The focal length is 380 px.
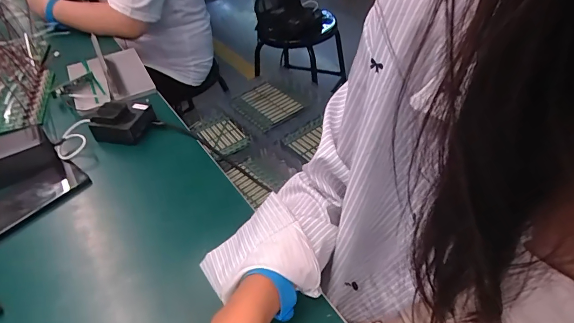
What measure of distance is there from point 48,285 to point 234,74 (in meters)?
0.984

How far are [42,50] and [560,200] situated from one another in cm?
85.8

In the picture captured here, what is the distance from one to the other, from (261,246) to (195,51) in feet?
2.589

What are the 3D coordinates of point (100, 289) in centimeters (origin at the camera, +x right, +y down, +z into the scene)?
(-19.1, 13.1, 39.2)

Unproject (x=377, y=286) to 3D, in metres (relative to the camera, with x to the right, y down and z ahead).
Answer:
(0.093, 0.128, 0.398)

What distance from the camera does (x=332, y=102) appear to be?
1.224 feet

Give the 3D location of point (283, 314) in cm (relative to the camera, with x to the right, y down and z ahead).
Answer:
(-0.3, 13.2, 33.3)

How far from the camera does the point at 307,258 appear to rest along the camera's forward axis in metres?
0.338

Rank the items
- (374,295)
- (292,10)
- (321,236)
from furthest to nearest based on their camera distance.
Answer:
(292,10)
(374,295)
(321,236)

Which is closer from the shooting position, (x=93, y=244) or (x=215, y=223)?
(x=93, y=244)

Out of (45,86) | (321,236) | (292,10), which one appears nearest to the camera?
(321,236)

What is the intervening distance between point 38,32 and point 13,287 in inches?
20.30

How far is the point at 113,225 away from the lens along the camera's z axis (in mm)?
444

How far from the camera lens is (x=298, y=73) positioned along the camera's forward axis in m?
1.417

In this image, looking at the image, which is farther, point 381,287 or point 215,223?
point 215,223

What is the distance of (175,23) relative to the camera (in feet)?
3.040

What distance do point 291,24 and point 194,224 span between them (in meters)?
0.966

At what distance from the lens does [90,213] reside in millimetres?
457

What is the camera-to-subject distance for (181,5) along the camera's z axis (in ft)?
2.997

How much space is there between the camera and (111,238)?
0.433m

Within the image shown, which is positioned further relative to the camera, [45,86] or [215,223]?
[45,86]

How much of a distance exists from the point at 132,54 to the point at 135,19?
14.6 centimetres

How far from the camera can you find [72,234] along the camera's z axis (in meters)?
0.440
